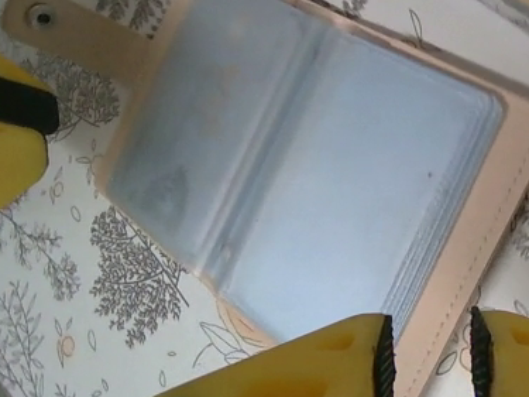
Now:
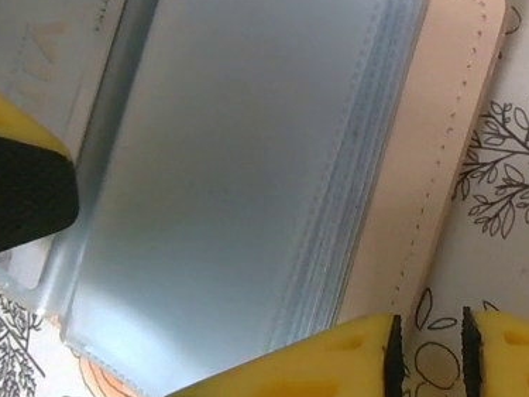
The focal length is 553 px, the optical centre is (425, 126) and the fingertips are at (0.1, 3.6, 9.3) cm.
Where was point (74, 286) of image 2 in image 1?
[226, 260]
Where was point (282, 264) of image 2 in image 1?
[383, 271]
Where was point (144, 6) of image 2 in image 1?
[299, 72]
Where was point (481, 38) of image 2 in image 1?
out of view
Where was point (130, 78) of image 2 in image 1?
[281, 122]
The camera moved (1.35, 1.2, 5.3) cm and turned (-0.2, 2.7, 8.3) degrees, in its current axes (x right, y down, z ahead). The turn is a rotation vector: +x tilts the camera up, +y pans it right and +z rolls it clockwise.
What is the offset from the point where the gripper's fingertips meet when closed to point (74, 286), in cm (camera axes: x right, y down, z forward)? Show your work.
Match in image 1: (226, 260)
Lens distortion: small
With the camera's turn undone = (226, 260) rotated by (0.2, -2.7, -8.3) degrees = (218, 290)
Parallax in x = 218 - 74 = 144 px
Pixels from centre = 218 - 425 = -207 px
Depth = (focal length * move right - pixels from centre * move ahead) / parallax = (553 * 1.35 - (-207) * 5.3) / 144 = (746.55 - (-1097.1)) / 144 = 1843.65 / 144 = 12.8 cm
Right of the camera ≈ -8.3 cm
Down from the camera ≈ 3.7 cm
Offset = (right, down, depth) - fingertips = (-8.3, 3.7, 12.8) - (0.1, 3.6, 9.3) = (-8.4, 0.1, 3.5) cm
Between the fingers? no
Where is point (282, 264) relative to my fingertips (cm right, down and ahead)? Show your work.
Match in image 1: (383, 271)
Lens distortion: small
With the camera's turn undone = (383, 271) rotated by (0.2, -2.7, -8.3) degrees = (378, 276)
Parallax in x = 378 - 282 = 96 px
Pixels from centre = 378 - 425 = -47 px
Depth = (focal length * move right - pixels from centre * move ahead) / parallax = (553 * 1.35 - (-47) * 5.3) / 96 = (746.55 - (-249.1)) / 96 = 995.65 / 96 = 10.4 cm
Right of the camera = (x - centre x) * depth / focal length = (282 - 425) * 10.4 / 553 = -2.7 cm
Down from the camera = (y - centre y) * depth / focal length = (264 - 126) * 10.4 / 553 = 2.6 cm
Offset = (right, down, depth) - fingertips = (-2.7, 2.6, 10.4) - (0.1, 3.6, 9.3) = (-2.8, -1.0, 1.1) cm
Between the fingers? maybe
